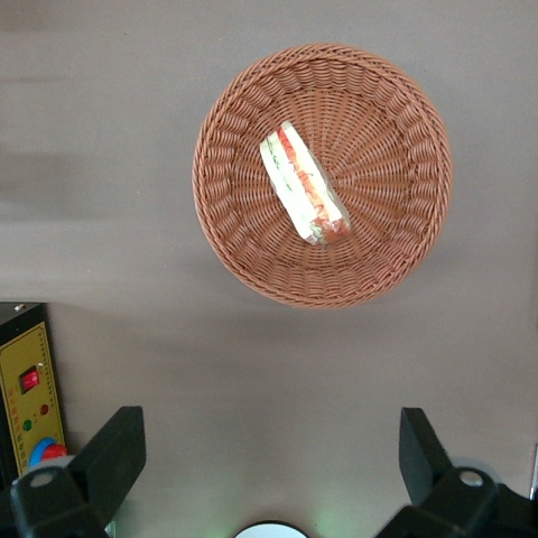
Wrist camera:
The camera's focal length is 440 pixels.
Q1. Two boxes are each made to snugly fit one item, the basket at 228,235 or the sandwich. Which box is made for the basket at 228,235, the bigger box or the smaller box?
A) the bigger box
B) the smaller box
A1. A

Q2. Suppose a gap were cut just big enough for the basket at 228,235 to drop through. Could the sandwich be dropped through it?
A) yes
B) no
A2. A

